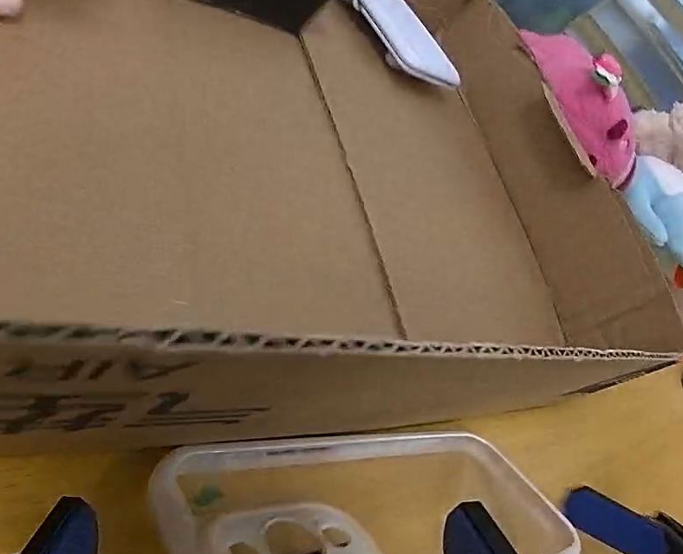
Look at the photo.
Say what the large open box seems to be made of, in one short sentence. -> It seems to be made of brown corrugated cardboard.
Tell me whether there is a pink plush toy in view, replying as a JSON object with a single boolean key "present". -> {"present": true}
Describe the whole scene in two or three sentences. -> A large open carton sits on a yellowish wooden surface, with a flat white object and something black towards its far side. In front of it is a translucent plastic container holding a pale item with rounded cutouts, and dark gripper tips show at the bottom edge. Pink and light blue plush toys are visible beyond the carton on the right.
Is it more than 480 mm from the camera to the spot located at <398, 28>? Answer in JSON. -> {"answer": false}
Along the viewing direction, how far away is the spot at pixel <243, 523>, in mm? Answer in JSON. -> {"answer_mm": 110}
